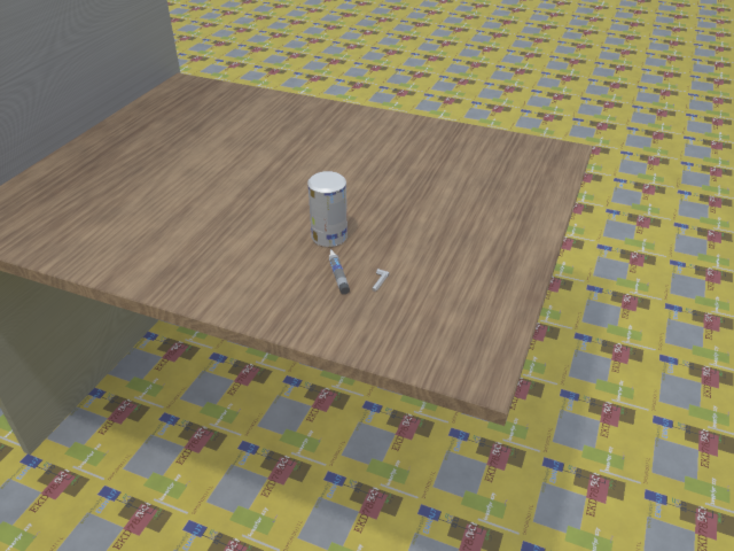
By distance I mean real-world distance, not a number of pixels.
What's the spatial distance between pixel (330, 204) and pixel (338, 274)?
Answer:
12.4cm.
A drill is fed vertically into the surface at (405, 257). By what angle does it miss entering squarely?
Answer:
0°.
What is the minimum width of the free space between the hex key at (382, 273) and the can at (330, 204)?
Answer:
10.1cm.
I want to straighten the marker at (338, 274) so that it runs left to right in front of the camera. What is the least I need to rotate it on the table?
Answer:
76°.
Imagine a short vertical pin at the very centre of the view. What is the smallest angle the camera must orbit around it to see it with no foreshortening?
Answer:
39°.
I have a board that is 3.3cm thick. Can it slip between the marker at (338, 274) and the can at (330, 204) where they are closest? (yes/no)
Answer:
No.
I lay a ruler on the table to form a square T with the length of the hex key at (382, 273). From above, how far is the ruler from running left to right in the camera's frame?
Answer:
26°.
